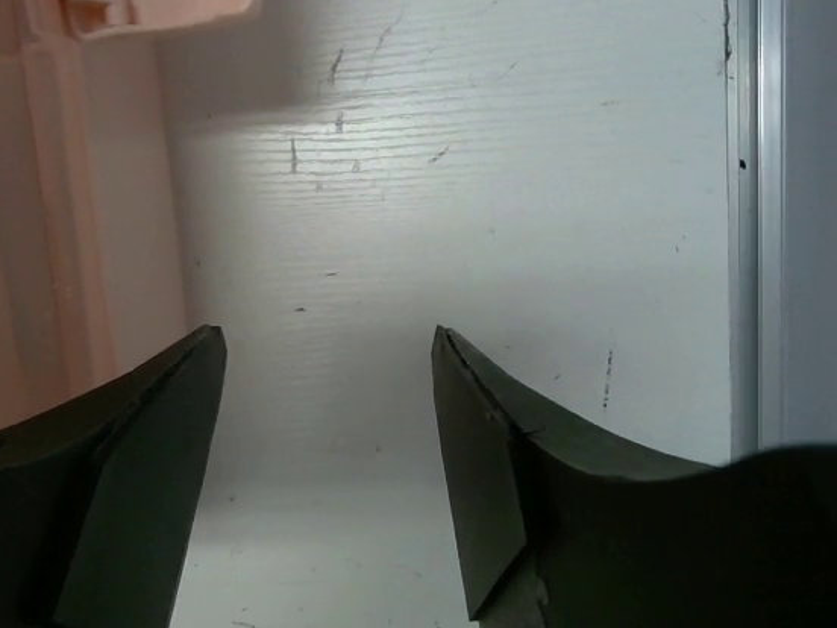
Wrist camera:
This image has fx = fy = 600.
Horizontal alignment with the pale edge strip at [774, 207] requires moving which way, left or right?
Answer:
right
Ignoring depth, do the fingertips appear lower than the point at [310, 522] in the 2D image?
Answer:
no
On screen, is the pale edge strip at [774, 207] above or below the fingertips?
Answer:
above
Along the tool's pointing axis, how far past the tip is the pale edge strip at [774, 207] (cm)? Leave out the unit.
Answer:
11.0
